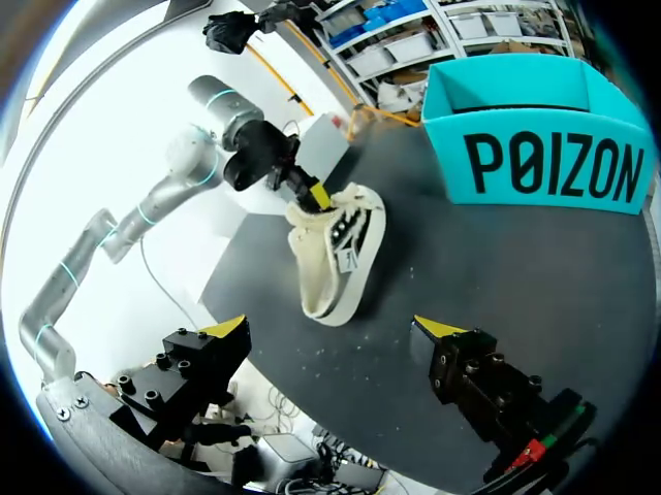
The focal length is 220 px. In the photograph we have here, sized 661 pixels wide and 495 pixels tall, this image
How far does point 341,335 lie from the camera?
0.309 m

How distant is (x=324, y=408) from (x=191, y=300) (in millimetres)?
1611

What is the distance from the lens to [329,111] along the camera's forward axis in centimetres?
208.8

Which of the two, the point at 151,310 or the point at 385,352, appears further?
the point at 151,310

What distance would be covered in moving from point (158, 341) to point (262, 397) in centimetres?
94.1

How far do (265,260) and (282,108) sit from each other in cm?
183.7

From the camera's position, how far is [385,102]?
6.756 ft

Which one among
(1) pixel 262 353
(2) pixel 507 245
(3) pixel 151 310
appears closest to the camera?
(2) pixel 507 245

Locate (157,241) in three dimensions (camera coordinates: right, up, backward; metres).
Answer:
(-1.255, 0.021, -1.212)

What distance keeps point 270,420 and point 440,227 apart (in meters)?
1.485

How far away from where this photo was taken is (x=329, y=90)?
1.839 m

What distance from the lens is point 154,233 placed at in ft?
3.911

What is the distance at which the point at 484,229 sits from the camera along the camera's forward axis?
25.6 cm

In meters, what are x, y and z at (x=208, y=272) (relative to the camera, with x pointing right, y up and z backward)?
(-0.786, -0.179, -1.231)

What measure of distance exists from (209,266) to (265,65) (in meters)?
1.468

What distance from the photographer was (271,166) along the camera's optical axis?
315 mm

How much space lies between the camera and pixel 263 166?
301 mm

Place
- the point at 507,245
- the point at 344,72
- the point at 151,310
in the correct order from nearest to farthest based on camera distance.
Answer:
the point at 507,245
the point at 151,310
the point at 344,72

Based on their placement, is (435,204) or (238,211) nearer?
(435,204)

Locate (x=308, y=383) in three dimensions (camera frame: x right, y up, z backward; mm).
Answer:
(-36, -216, -291)

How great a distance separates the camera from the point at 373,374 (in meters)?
0.246

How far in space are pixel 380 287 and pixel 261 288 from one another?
0.306 metres
